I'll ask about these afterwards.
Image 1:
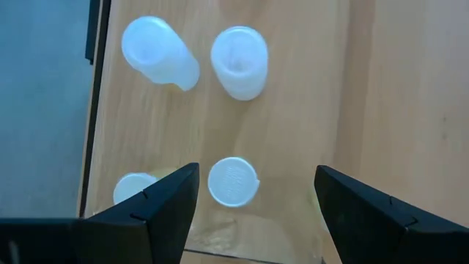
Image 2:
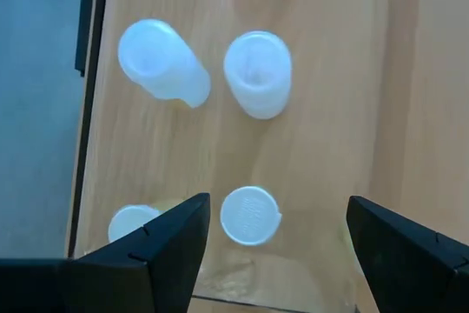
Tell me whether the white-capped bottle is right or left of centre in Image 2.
left
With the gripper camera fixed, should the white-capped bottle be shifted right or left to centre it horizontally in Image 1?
right
